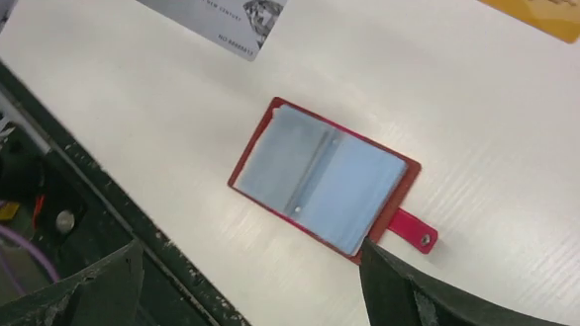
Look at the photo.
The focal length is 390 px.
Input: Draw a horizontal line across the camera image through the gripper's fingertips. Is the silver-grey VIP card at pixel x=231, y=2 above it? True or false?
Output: True.
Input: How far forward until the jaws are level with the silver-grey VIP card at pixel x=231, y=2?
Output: 16.6 centimeters.
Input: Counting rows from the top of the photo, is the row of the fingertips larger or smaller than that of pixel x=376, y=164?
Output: Larger.
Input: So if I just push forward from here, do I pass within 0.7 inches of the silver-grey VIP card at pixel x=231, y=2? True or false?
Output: False.
